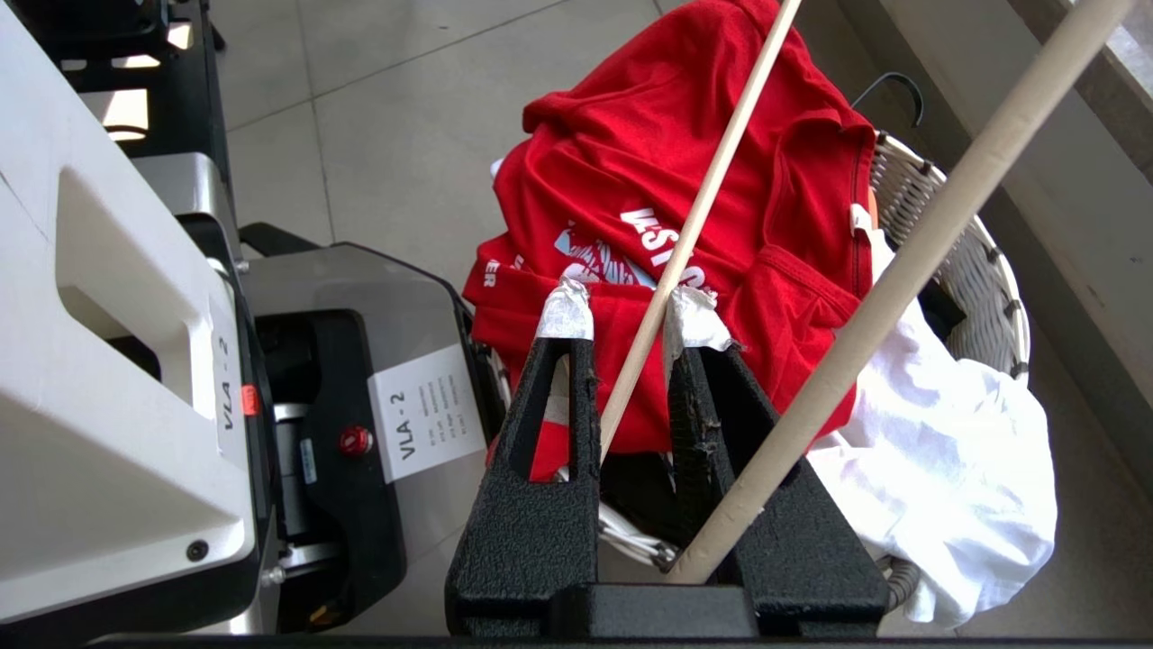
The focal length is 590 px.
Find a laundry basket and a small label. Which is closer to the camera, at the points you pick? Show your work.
Laundry basket: at (975, 273), depth ≈ 40.9 cm
Small label: at (306, 443), depth ≈ 55.5 cm
Depths: 40.9 < 55.5
Closer: laundry basket
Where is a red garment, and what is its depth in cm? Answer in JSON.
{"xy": [598, 181], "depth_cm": 41.9}
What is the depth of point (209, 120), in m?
0.583
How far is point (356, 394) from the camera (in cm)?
55.6
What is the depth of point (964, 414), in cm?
34.5
